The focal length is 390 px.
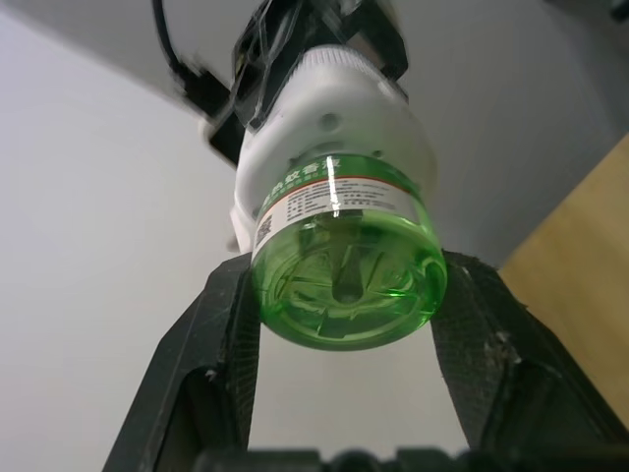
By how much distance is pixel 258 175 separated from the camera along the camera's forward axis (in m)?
0.11

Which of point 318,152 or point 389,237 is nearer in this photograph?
point 389,237

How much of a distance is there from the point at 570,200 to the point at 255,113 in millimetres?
468

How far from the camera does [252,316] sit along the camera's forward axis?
82 millimetres

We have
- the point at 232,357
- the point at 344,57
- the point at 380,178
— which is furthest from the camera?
the point at 344,57

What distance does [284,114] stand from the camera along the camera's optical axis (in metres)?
0.10

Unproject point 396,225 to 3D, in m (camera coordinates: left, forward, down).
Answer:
(-0.016, 0.074, -0.001)

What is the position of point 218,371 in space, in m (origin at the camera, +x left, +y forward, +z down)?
(0.015, 0.060, 0.022)

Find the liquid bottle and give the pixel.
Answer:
(344,276)

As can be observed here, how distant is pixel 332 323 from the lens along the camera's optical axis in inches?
3.47

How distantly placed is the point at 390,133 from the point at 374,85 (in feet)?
0.04

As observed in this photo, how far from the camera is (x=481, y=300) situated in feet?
0.23

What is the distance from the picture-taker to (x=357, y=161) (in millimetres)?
88

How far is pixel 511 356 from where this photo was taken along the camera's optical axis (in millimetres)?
61

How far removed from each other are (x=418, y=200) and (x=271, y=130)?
43 millimetres

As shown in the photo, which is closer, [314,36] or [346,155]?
[346,155]

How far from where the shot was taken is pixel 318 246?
0.08m

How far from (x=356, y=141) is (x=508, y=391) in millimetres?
68
